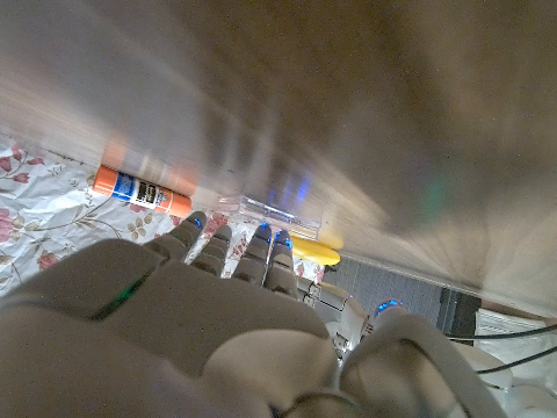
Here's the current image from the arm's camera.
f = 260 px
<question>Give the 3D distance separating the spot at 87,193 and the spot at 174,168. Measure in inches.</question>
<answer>20.9</answer>
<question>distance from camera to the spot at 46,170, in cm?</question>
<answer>49.4</answer>
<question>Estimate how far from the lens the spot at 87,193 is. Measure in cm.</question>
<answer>54.8</answer>
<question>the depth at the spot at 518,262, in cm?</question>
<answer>12.9</answer>
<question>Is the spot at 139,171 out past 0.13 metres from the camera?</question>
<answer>yes</answer>
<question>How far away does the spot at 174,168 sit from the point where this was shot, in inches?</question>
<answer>6.1</answer>
